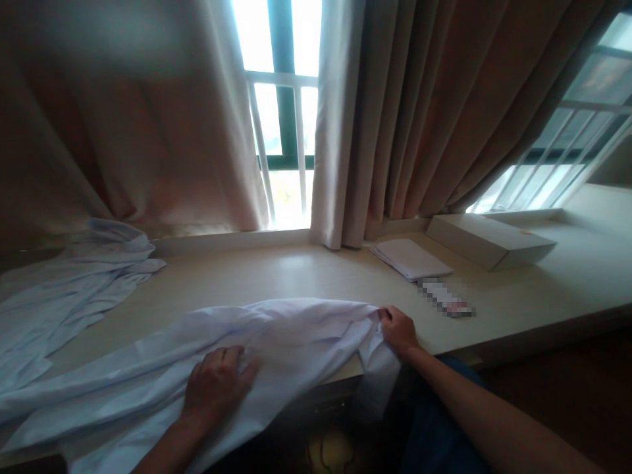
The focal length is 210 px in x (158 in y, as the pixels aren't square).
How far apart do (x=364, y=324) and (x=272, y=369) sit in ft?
0.726

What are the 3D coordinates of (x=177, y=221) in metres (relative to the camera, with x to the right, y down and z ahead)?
(-0.505, -0.077, 0.789)

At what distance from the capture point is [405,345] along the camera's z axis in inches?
15.26

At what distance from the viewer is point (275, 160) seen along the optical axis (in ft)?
2.593

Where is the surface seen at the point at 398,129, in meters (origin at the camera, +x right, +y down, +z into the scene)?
(0.258, -0.445, 0.638)

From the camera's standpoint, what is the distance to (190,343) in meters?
0.450

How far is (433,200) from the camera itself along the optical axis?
0.869 metres

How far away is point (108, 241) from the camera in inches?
27.01

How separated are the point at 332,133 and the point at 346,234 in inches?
16.50

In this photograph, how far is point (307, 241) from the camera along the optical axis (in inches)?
34.83

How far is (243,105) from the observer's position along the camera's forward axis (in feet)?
2.015

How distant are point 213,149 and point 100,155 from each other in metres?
0.301

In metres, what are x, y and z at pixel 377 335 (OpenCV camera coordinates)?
(0.138, 0.290, 0.454)

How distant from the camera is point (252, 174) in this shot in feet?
2.345

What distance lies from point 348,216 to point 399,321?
449 mm

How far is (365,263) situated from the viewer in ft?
2.533

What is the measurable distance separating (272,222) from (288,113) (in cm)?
50.6

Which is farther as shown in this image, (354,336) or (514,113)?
(514,113)

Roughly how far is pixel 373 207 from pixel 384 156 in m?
0.215
